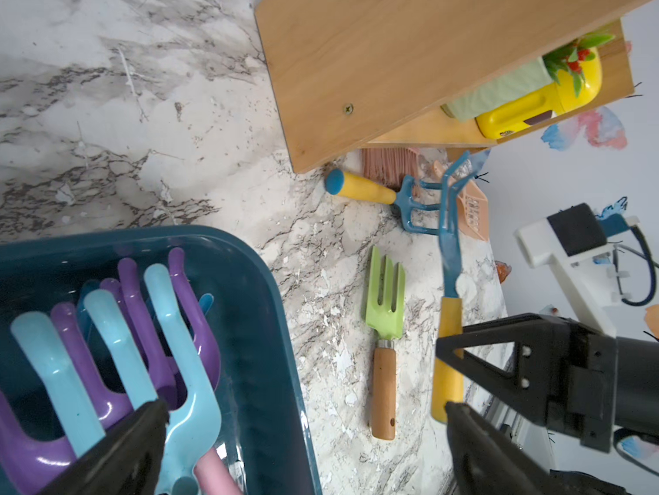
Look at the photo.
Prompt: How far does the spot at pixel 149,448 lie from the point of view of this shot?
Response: 8.6 centimetres

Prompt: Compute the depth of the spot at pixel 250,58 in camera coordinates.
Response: 26.2 centimetres

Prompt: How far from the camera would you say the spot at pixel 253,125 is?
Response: 25.4 centimetres

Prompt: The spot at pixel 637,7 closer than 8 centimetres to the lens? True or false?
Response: false

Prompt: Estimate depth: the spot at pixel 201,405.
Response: 15.3 centimetres

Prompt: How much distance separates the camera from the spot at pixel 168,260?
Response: 15.6 centimetres

